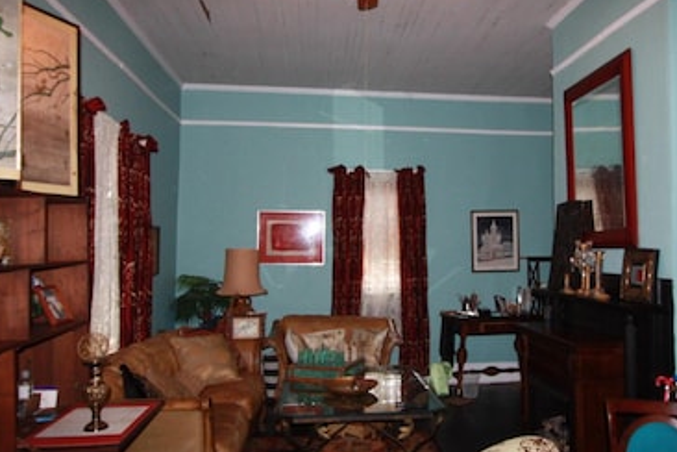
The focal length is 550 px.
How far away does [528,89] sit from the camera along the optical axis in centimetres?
669

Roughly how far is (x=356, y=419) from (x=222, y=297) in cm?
298

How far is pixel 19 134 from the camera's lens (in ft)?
8.31

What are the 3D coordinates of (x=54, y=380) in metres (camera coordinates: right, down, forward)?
(-1.48, 0.81, 3.04)

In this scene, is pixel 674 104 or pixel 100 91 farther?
pixel 100 91

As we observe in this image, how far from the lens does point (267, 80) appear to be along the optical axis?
660 centimetres

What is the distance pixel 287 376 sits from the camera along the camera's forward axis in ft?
15.2

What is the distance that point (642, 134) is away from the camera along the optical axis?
11.0 feet

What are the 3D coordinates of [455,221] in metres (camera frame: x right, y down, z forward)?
(1.53, -0.06, 6.95)

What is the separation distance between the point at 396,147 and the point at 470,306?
86.1 inches

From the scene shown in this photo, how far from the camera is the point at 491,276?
692 centimetres

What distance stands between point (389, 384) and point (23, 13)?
3.28 meters

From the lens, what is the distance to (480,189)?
7.00m

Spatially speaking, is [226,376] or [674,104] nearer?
[674,104]

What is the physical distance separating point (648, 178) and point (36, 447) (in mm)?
3548

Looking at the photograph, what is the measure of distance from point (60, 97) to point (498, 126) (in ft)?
17.7

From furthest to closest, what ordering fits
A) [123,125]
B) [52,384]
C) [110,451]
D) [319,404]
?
[123,125], [319,404], [52,384], [110,451]

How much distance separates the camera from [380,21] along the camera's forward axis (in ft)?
15.8

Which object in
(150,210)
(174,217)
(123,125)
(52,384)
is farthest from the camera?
(174,217)

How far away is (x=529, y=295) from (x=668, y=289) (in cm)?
344

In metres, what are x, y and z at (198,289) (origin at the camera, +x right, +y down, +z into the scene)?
(-1.52, 0.70, 6.21)

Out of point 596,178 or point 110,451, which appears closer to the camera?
point 110,451

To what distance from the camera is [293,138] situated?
6848 mm
